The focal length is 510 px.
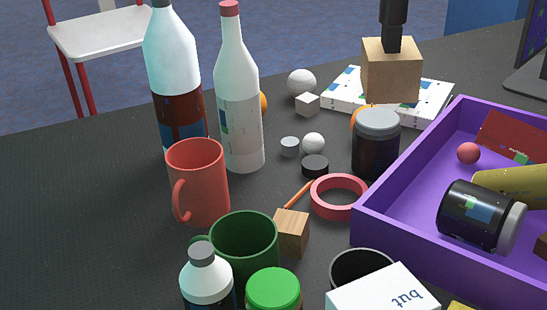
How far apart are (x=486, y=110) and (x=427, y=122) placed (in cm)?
10.8

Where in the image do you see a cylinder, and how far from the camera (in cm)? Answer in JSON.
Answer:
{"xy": [289, 146], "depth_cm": 95.4}

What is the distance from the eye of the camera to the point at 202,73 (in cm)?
272.6

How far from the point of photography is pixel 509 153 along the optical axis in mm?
806

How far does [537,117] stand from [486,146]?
152mm

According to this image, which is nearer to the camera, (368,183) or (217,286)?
(217,286)

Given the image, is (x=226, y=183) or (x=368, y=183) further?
(x=368, y=183)

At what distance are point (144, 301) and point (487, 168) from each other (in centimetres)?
61.6

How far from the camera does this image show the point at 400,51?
1022mm

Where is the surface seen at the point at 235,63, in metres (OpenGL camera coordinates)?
(-0.060, 0.146, -0.821)

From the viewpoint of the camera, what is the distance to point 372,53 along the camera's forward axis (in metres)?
1.032

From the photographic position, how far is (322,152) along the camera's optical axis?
976 mm

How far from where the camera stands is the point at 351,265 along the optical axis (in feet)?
2.118

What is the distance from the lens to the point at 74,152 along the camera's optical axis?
3.345 feet

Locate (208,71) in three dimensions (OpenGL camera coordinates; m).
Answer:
(-0.348, 0.448, -2.748)

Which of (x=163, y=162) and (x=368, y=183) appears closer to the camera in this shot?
(x=368, y=183)

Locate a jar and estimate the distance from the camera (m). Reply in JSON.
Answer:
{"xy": [375, 142], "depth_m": 0.840}

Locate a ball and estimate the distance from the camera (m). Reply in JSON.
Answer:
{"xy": [313, 143], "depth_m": 0.940}

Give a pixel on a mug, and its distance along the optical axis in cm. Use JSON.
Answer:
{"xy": [199, 183], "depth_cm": 77.1}

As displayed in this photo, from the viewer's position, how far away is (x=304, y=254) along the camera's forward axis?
760mm

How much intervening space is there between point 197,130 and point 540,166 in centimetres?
55.2
